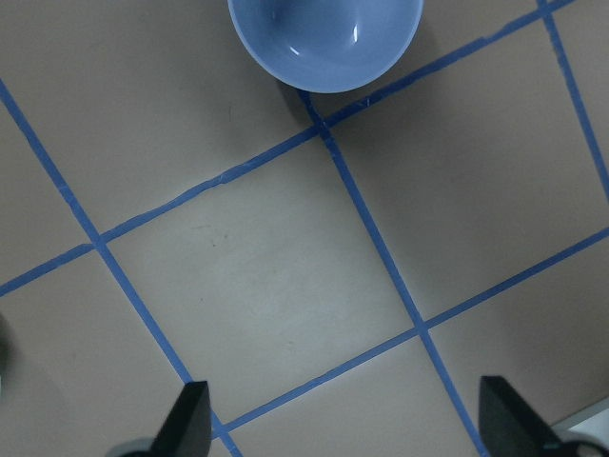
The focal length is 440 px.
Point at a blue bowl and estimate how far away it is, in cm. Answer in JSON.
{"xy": [318, 45], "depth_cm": 39.5}
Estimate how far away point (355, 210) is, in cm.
43.8
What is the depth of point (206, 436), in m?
0.141
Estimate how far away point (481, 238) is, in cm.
45.6
